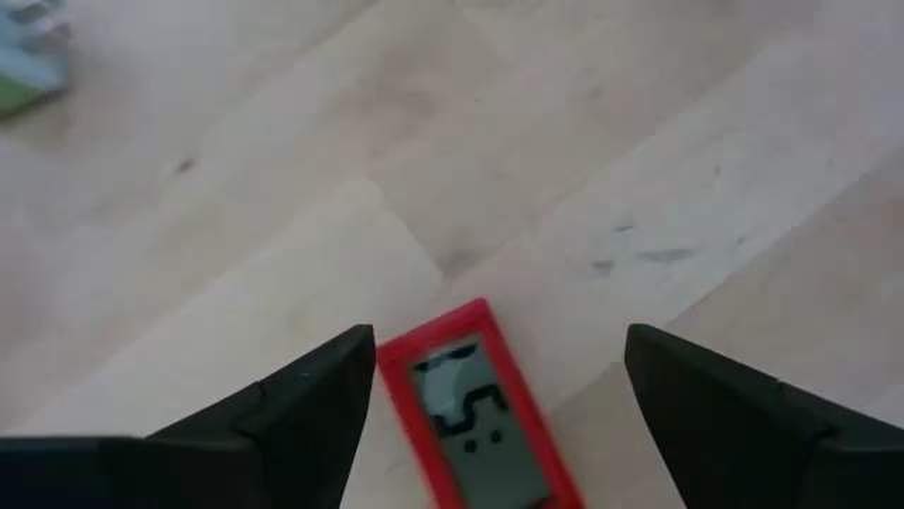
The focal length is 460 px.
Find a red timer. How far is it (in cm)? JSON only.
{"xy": [466, 407], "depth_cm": 11.9}
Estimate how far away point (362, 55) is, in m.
0.153
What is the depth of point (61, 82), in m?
0.161
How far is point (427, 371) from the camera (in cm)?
12.1
